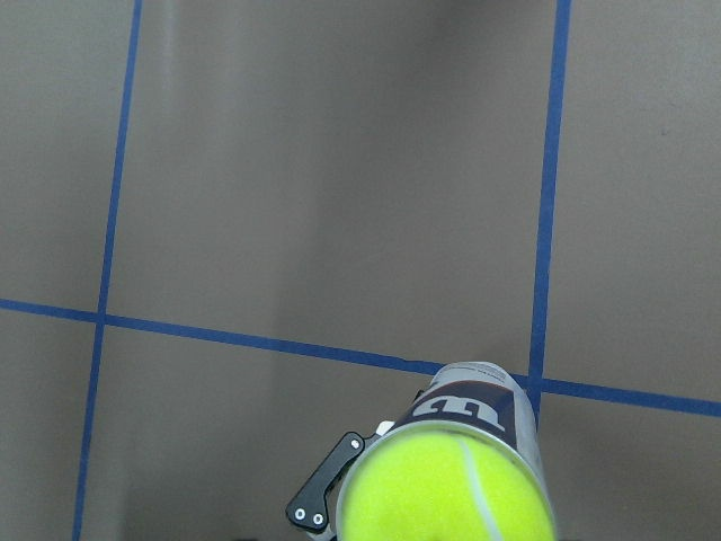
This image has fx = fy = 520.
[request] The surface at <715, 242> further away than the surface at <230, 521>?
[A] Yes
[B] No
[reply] [B]
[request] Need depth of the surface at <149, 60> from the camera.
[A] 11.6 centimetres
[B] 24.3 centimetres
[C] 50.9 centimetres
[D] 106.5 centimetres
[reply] [C]
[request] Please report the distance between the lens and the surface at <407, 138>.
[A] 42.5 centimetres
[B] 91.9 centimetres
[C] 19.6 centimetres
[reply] [A]
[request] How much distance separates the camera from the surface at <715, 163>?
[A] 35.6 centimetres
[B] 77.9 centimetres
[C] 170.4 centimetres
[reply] [A]
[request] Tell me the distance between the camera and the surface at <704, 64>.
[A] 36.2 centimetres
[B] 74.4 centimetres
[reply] [A]
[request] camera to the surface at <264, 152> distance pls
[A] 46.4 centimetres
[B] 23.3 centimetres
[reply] [A]
